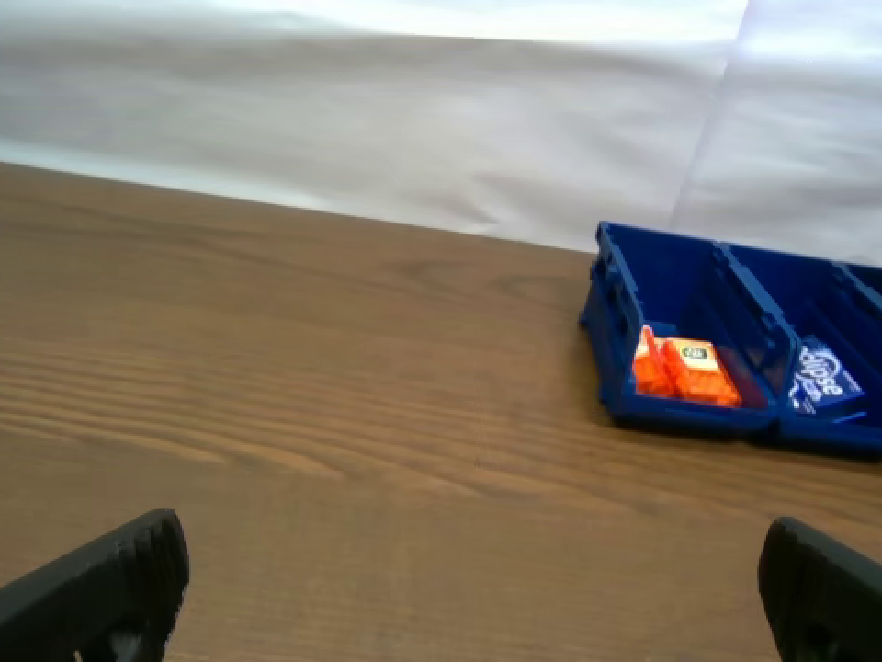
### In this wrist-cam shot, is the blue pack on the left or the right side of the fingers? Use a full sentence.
Horizontally, the blue pack is offset from the gripper to the right.

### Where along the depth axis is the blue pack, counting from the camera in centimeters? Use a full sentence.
The camera is separated from the blue pack by 39.0 centimetres.

